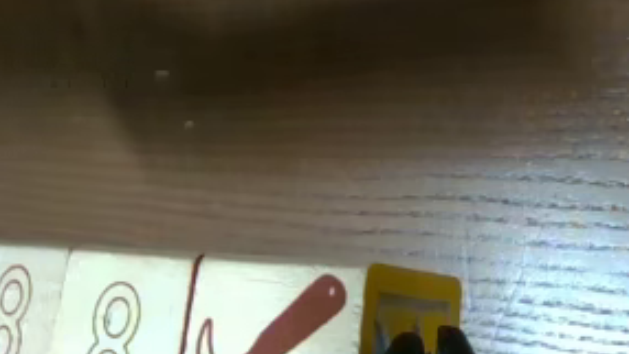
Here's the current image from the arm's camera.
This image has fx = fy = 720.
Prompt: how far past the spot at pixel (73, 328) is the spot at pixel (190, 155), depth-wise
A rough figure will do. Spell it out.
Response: eighty-seven millimetres

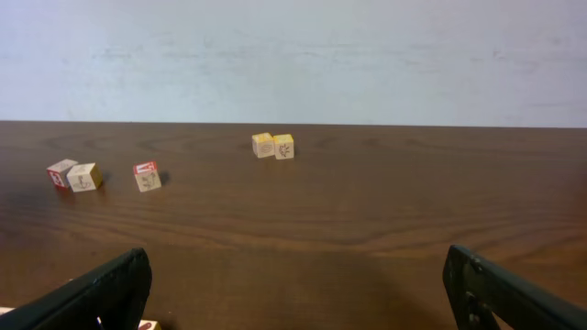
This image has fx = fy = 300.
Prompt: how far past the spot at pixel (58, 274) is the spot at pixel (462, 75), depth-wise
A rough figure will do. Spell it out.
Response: two hundred thirty-seven millimetres

